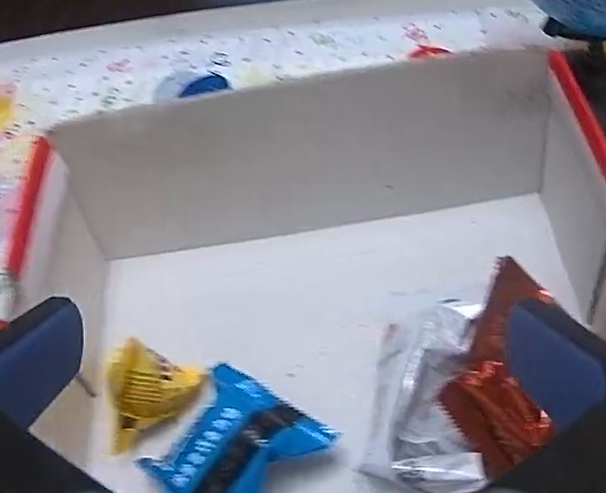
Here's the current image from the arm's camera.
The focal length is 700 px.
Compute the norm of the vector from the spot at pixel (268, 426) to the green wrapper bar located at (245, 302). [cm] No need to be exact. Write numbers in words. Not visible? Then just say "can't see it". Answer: can't see it
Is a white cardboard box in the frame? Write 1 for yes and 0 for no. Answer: 1
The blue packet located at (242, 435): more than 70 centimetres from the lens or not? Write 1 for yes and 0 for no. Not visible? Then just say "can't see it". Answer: 0
